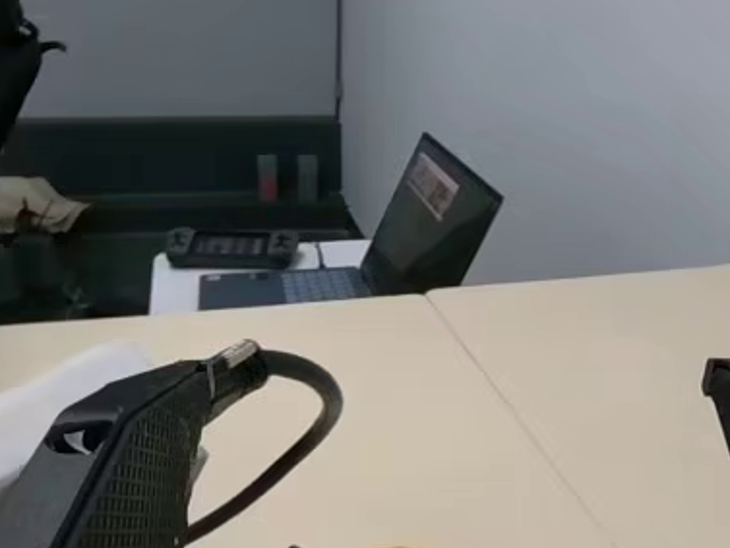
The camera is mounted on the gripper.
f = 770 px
Tell me which of the open laptop @ [430, 213] and pixel [272, 239] sits nearer to the lens.

open laptop @ [430, 213]

Depth-wise, which is further back, pixel [55, 535] or pixel [496, 417]?

pixel [496, 417]

From where this photo was taken, how far away is pixel [157, 487]? I need it in inches. Number only.

3.2

Of the two, pixel [485, 206] and pixel [363, 252], which is closest to the camera?

pixel [485, 206]

Give me the depth of pixel [148, 490]. I need it in inches. Number only.

3.1

